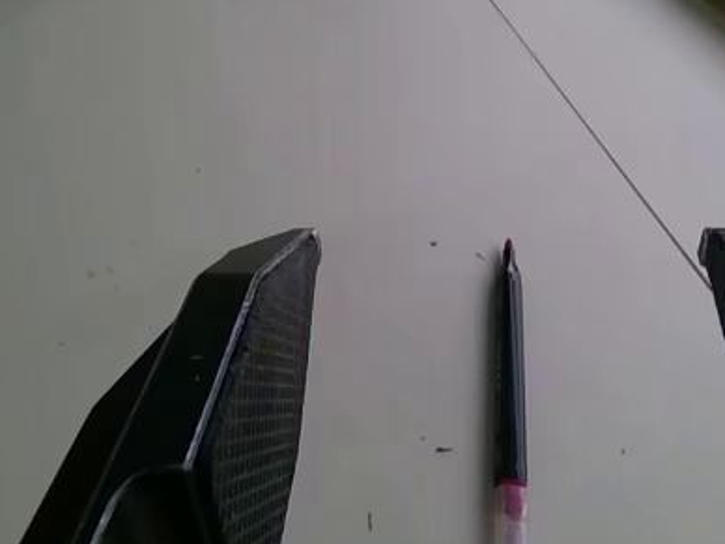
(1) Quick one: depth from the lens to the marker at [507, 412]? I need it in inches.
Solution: About 9.9 inches.
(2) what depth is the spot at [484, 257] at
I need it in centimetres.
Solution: About 29.9 centimetres.
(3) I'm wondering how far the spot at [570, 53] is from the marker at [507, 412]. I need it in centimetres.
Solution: About 24.0 centimetres.
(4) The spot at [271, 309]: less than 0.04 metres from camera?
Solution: Nope.
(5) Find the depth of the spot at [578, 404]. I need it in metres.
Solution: About 0.277 metres.
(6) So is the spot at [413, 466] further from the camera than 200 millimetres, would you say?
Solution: Yep.
